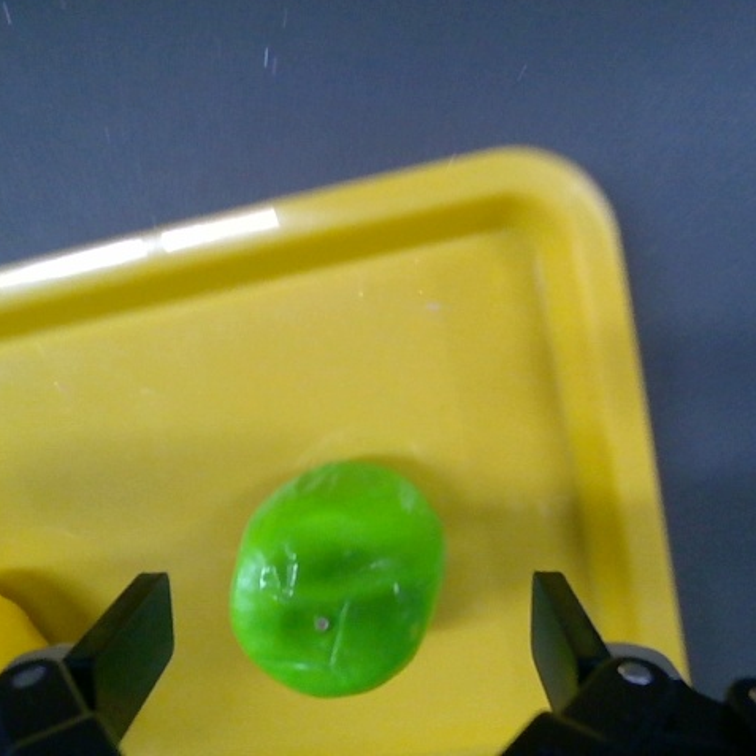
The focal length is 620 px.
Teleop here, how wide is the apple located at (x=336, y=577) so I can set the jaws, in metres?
0.066 metres
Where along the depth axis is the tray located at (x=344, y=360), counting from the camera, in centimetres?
24.1 centimetres
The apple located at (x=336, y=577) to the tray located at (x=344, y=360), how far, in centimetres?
8.7 centimetres
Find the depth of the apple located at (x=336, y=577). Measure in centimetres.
18.6 centimetres
